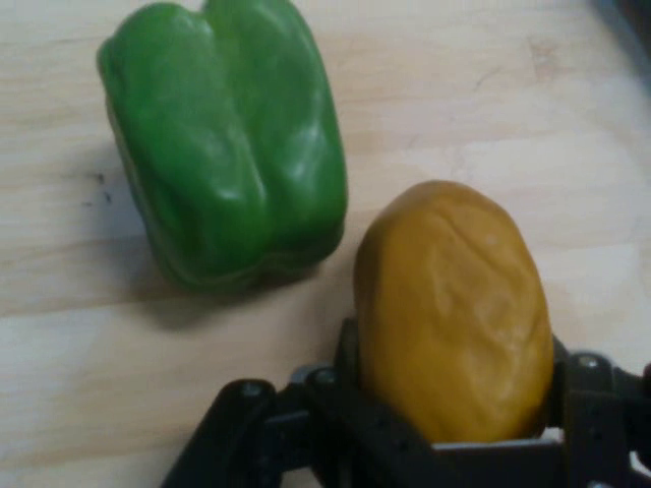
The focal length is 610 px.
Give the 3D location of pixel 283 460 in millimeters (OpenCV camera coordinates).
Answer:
(-9, 47, 134)

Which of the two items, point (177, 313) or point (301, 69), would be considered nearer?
point (301, 69)

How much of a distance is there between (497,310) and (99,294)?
13.0 centimetres

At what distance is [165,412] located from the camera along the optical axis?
0.19m

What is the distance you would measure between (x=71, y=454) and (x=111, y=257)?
6.3 centimetres

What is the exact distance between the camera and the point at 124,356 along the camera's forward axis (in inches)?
7.77

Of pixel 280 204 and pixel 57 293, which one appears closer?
pixel 280 204

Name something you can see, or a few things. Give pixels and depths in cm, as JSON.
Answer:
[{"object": "yellow-brown potato", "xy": [453, 305], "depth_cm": 14.2}, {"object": "green bell pepper", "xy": [229, 143], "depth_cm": 16.6}]

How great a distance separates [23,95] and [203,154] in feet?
0.35

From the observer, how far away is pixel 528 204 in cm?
22.9

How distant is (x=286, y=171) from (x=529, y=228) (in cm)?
10.3

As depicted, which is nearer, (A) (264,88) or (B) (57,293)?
(A) (264,88)

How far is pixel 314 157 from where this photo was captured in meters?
0.17

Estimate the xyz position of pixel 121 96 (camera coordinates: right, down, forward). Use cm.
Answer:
(-5.4, -3.9, 16.2)

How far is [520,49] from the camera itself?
25.4cm

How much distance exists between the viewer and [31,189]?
0.706ft

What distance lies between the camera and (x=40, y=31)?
0.24m

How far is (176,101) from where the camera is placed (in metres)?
0.16
